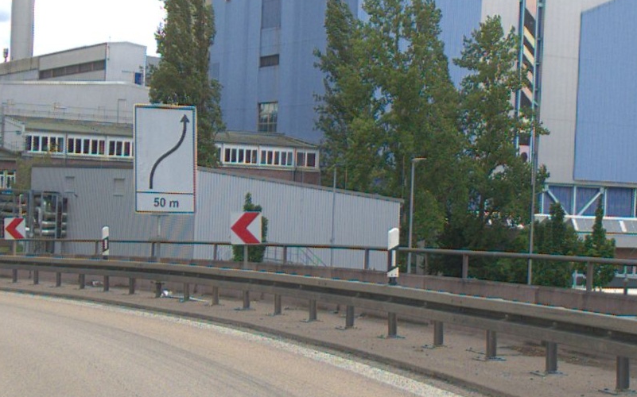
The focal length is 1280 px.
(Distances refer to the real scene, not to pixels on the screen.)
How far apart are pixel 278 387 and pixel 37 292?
656 inches

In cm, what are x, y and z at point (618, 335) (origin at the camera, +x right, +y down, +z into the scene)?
(241, 105, 1044)

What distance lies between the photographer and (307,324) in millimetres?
17932

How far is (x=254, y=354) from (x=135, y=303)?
28.4 ft

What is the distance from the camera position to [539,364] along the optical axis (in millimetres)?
12878

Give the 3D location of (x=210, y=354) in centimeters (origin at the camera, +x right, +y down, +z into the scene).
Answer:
(-128, 176, 1510)

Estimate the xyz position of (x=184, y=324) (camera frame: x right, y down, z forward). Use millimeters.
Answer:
(-2025, 1810, 19188)

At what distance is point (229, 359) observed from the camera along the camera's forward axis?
574 inches

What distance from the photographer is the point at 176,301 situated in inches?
943

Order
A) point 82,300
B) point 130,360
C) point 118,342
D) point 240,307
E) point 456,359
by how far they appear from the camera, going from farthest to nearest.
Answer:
point 82,300 > point 240,307 > point 118,342 > point 130,360 > point 456,359

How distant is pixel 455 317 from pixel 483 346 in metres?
1.26

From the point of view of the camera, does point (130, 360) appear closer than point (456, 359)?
No

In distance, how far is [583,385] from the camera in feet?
37.1

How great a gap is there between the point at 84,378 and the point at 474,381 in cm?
413

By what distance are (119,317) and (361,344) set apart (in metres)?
7.09

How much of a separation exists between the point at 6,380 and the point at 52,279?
19.0 meters

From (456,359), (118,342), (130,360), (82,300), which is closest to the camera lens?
(456,359)

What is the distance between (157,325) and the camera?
19335 mm

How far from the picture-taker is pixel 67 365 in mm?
14475

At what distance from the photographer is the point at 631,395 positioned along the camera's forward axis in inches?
417

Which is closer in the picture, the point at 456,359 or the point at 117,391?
the point at 117,391

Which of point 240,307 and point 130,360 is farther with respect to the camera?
point 240,307

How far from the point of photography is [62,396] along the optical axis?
1192cm
